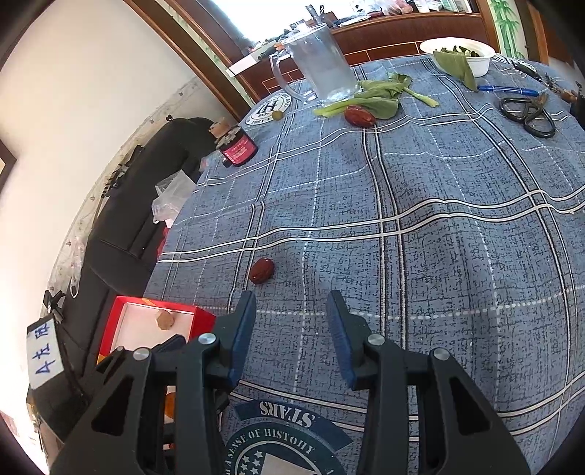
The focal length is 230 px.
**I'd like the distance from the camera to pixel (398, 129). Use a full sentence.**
From the viewpoint of this photo, pixel (398, 129) is 8.8 inches away.

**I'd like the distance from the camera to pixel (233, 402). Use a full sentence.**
From the viewpoint of this photo, pixel (233, 402) is 6.4 inches away.

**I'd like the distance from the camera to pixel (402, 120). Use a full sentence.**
From the viewpoint of this photo, pixel (402, 120) is 9.0 inches away.

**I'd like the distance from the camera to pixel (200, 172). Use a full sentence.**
From the viewpoint of this photo, pixel (200, 172) is 38.7 inches away.

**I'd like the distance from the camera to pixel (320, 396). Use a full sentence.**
From the viewpoint of this photo, pixel (320, 396) is 5.3 inches away.

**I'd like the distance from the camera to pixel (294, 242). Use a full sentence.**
From the viewpoint of this photo, pixel (294, 242) is 8.7 inches away.

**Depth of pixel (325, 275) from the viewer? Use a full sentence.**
Pixel (325, 275) appears at a camera distance of 7.2 inches.

